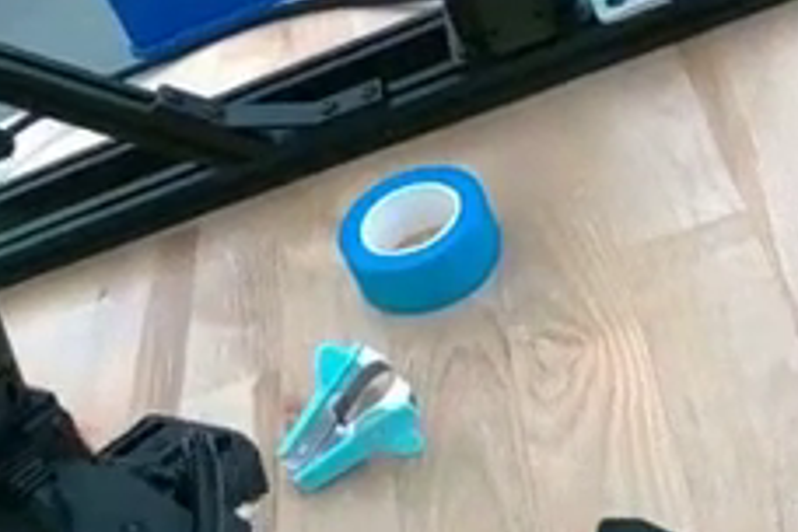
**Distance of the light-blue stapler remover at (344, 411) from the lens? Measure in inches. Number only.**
16.3

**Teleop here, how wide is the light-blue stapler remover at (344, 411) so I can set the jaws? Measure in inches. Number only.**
2.0

